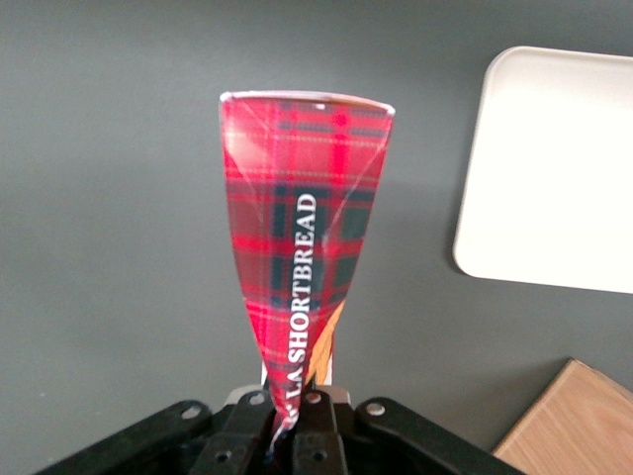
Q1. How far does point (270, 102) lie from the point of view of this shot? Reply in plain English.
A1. It's about 9.0 centimeters away.

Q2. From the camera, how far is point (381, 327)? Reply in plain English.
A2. Its depth is about 50.8 centimeters.

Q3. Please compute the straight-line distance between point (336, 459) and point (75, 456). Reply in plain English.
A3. It's about 6.3 centimeters.

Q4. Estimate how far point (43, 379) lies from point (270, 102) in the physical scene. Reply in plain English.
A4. ~63.6 centimeters

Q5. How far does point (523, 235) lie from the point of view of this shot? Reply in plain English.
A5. 46.7 centimeters.

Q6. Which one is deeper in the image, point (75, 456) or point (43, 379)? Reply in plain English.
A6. I'd go with point (43, 379).

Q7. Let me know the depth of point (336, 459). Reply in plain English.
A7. Maybe 8.3 centimeters.

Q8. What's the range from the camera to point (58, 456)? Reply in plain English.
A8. Roughly 57.9 centimeters.

